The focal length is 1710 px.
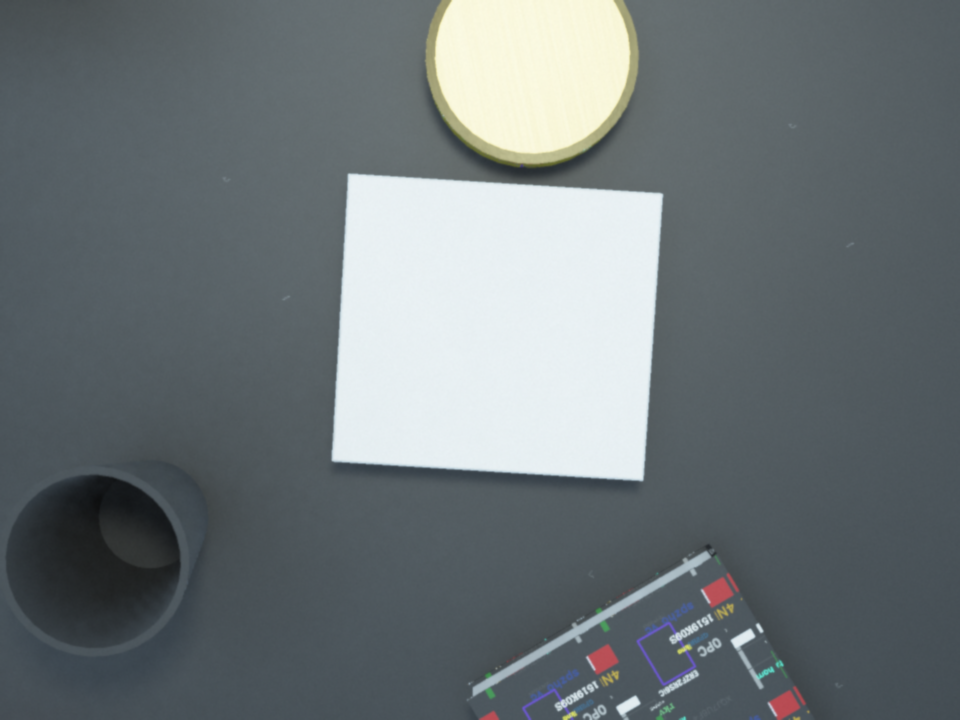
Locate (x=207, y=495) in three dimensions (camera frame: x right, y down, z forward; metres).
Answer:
(-0.115, 0.057, 0.722)

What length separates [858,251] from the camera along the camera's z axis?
28.20 inches

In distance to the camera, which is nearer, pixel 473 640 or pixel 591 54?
pixel 591 54

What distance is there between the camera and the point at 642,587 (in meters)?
0.723

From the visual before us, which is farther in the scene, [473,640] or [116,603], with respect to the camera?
[473,640]

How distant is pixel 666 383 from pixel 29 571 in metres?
0.269

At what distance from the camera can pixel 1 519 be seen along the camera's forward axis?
0.723 meters

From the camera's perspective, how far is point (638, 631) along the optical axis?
0.699 meters

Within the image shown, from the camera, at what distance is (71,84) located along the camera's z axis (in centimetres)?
71.2

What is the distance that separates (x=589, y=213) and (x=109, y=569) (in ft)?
0.804

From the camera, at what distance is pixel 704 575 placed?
69.7 cm

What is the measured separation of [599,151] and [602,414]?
11.2 cm

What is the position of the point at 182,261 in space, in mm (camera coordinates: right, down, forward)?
(-125, -41, 717)

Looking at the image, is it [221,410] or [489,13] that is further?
[221,410]

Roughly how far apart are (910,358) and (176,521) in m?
0.315

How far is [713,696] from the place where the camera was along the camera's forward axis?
27.57 inches

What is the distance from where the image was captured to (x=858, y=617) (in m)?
0.725
